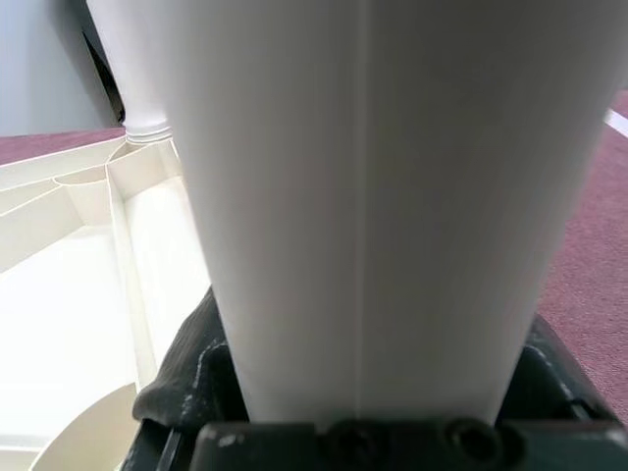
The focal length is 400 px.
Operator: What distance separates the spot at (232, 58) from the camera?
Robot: Around 4.6 cm.
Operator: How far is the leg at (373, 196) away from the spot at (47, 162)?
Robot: Around 36.6 cm.
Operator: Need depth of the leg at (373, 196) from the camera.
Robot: Around 5.1 cm.
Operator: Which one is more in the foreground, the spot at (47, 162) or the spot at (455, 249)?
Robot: The spot at (455, 249).
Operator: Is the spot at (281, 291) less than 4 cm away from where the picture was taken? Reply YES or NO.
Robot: NO.
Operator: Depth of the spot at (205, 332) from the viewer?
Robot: Around 6.7 cm.
